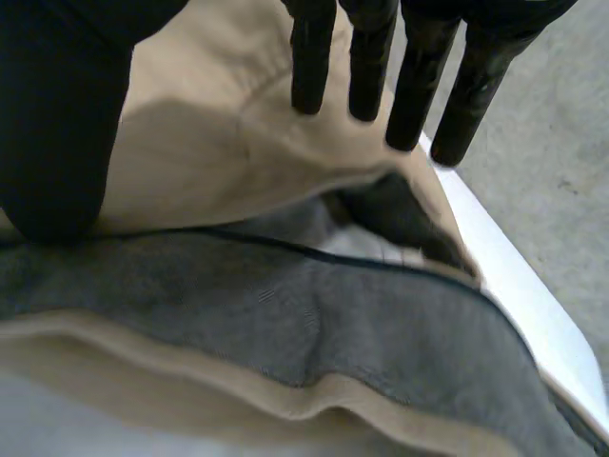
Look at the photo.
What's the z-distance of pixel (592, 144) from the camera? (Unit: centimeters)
Approx. 50.2cm.

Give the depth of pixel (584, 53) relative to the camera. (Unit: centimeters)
Approx. 47.8cm.

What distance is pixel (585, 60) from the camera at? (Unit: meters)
Approx. 0.479m.

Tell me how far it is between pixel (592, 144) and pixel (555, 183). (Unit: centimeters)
Approx. 6.6cm.

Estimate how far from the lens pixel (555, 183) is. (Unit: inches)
Approx. 21.2in.

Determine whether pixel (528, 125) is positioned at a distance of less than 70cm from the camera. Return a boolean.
True

